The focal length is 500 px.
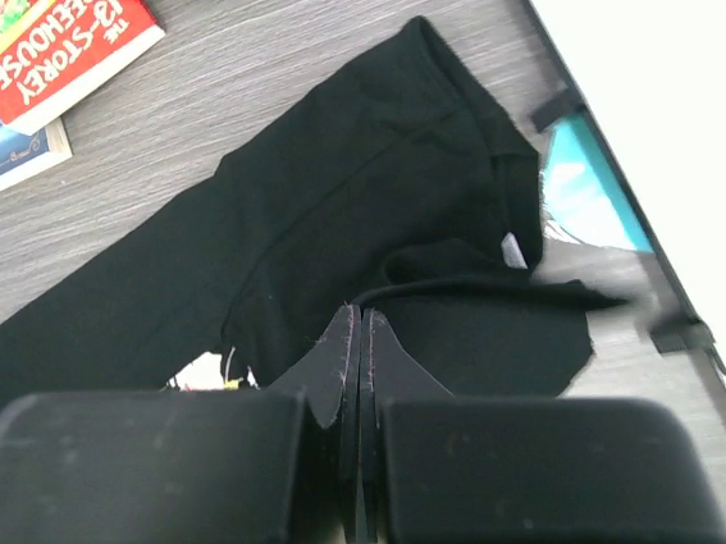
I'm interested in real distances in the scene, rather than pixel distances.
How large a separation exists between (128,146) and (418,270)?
0.243 metres

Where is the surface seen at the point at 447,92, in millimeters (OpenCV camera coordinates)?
(51, -107, 295)

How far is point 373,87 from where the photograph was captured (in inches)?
12.25

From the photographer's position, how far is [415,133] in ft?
1.011

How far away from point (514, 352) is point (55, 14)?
0.389 m

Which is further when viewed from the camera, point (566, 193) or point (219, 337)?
point (219, 337)

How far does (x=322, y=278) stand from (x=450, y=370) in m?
0.102

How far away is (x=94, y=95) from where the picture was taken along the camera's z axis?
1.251 feet

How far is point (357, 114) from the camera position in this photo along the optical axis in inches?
12.58

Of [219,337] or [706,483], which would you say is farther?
[219,337]

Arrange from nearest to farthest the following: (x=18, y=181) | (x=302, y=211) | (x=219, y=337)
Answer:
(x=302, y=211), (x=219, y=337), (x=18, y=181)

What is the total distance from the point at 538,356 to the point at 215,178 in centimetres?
24.6

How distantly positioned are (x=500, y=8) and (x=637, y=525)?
1.079 feet

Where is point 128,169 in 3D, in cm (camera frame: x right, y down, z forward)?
(-17.8, -7.8, 38.0)

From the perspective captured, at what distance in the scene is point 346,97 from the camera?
1.051 ft

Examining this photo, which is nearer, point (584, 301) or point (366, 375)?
point (366, 375)

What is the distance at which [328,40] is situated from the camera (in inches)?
12.97

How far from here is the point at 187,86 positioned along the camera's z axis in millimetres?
360

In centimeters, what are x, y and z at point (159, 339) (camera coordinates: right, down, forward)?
(-15.4, 5.1, 38.3)

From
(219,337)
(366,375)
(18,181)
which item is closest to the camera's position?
(366,375)

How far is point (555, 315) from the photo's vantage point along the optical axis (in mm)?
299

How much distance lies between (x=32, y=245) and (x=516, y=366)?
0.388 metres

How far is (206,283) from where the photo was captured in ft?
1.202
